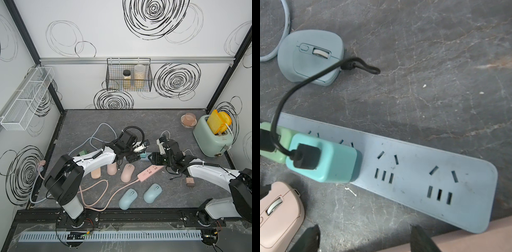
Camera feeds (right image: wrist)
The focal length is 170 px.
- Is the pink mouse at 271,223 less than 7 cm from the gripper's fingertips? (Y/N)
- N.
